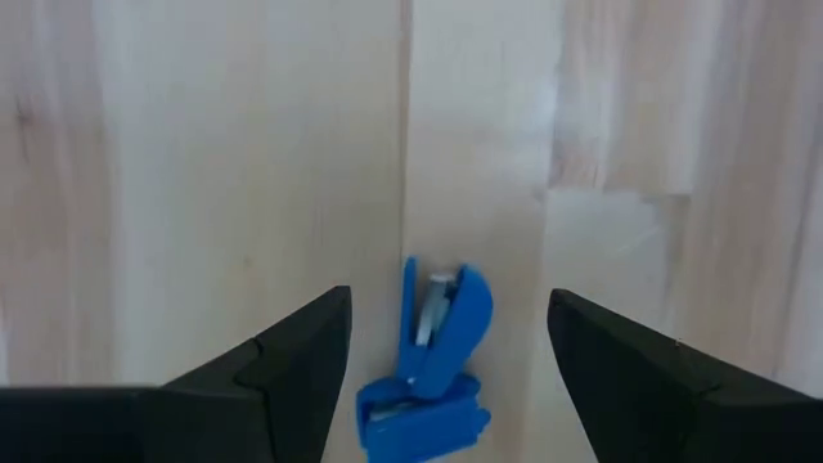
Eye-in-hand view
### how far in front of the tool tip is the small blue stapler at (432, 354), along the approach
5 mm

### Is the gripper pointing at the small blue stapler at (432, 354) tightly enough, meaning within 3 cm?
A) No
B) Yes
B

